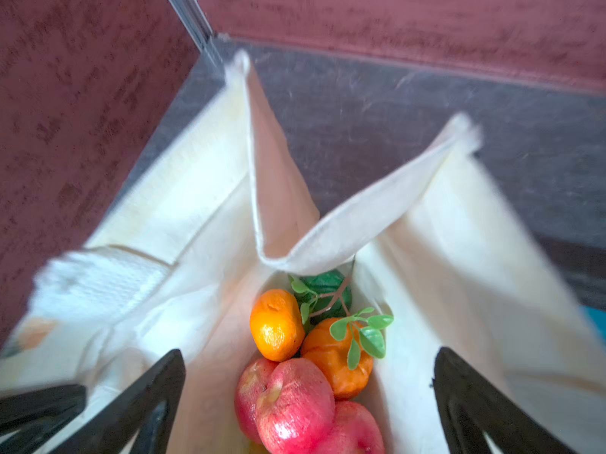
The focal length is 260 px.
* **the red apple at (295, 405) sideways correction:** 5 mm left
* **the red apple at (295, 405) vertical offset from gripper line, gripper frame:** 98 mm down
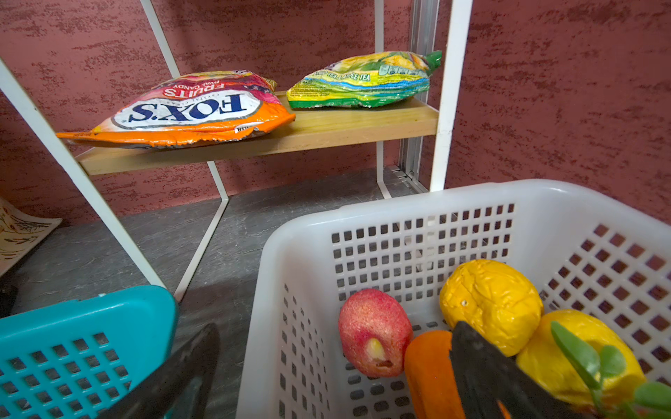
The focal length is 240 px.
* **the teal plastic basket at (80, 351) sideways correction:** 151 mm left
* **the teal plastic basket at (80, 351) vertical offset from gripper line, gripper frame:** 52 mm down
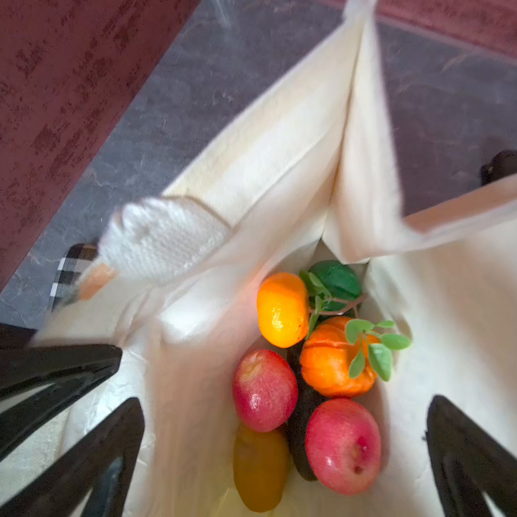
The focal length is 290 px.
* **the pinkish-red fruit at (263, 378) sideways correction:** 12 mm left
